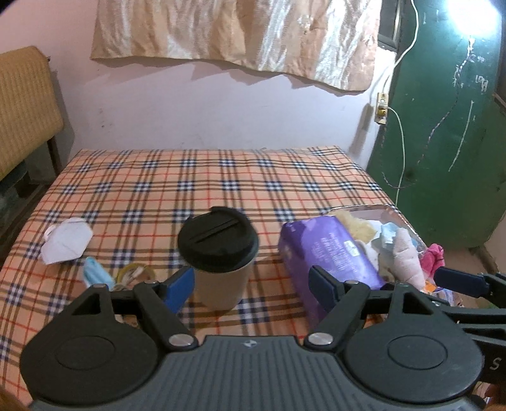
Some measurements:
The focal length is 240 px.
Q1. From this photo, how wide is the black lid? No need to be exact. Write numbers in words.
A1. Eight centimetres.

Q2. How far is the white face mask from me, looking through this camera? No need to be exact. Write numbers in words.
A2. Twenty-nine centimetres.

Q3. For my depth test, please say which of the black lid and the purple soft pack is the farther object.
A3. The purple soft pack.

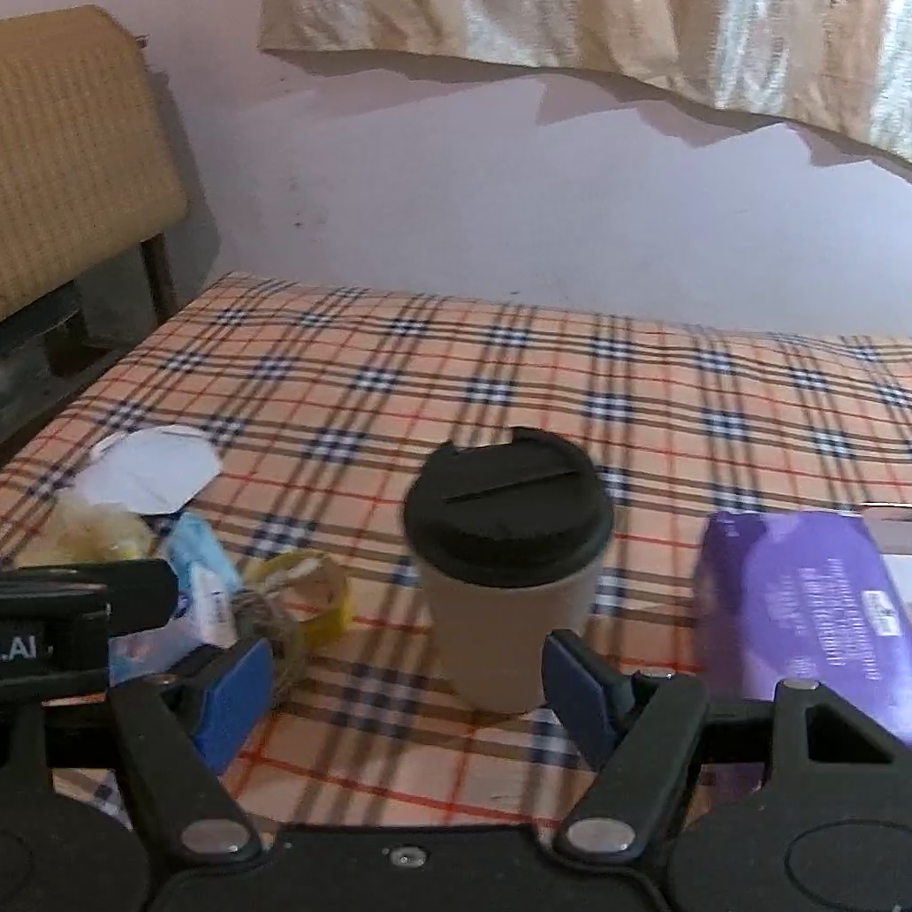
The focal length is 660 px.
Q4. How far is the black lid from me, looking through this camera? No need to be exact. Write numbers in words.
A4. Twenty-four centimetres.

